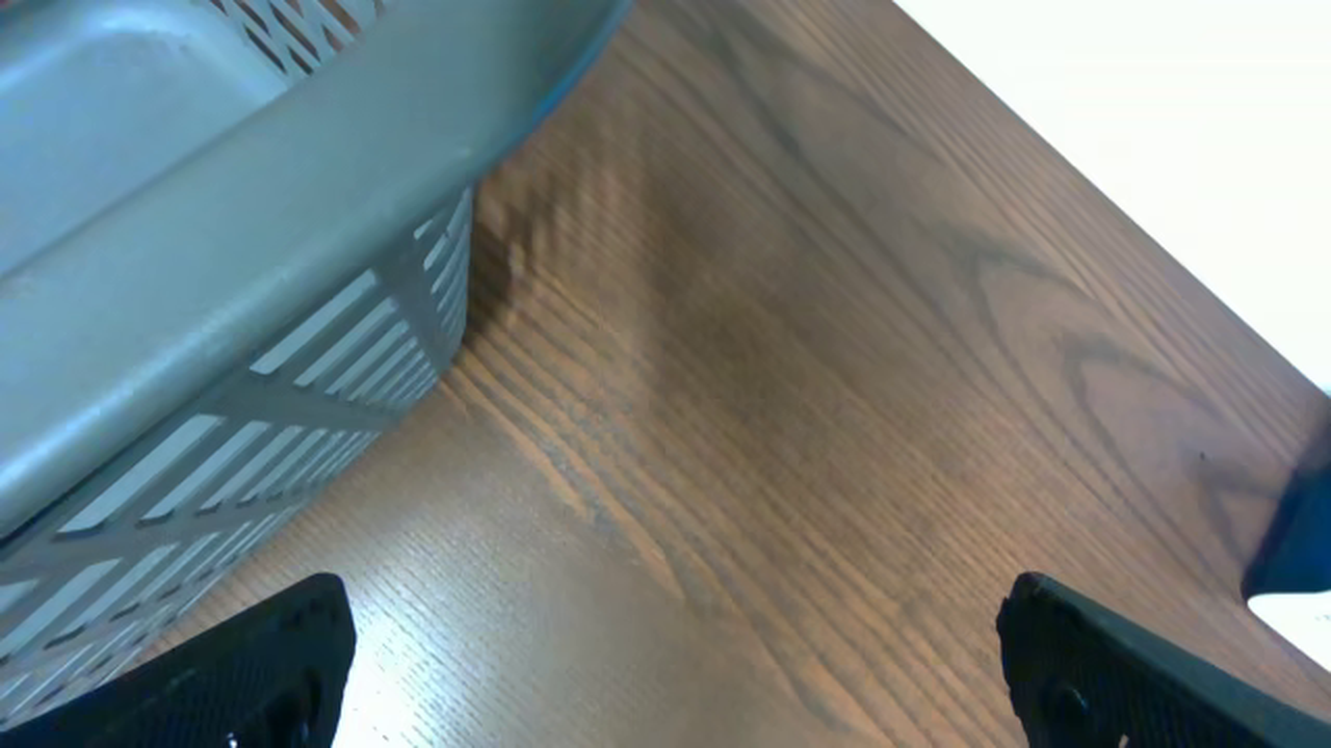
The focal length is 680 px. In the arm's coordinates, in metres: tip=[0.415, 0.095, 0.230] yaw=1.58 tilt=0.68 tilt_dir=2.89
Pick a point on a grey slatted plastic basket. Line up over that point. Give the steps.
Grey slatted plastic basket: pixel (238, 196)
Spot straight below the gripper: (564, 539)
Offset right in the picture ≈ -0.056 m
Offset up in the picture ≈ 0.051 m
Picture right, in the arm's axes = (cos(yaw), sin(yaw)) = (cos(1.58), sin(1.58)) = (-0.009, 1.000)
Picture up, in the arm's axes = (-sin(yaw), cos(yaw)) = (-1.000, -0.009)
Move = offset right · picture right + offset up · picture up = -0.056 · (-0.009, 1.000) + 0.051 · (-1.000, -0.009) = (-0.050, -0.056) m
Target = tip + move = (0.415, 0.095) + (-0.050, -0.056) = (0.365, 0.039) m
Length of the move = √((-0.050)² + (-0.056)²) = 0.075 m
Lined up to begin with (within 0.02 m)? 0.075 ≥ 0.02, so no
